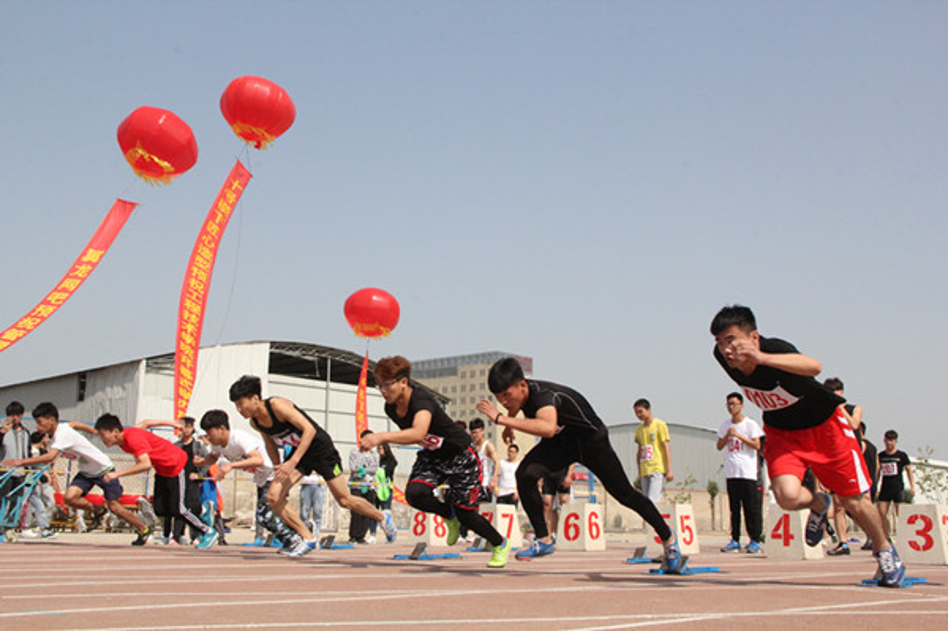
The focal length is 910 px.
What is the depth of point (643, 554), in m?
9.023
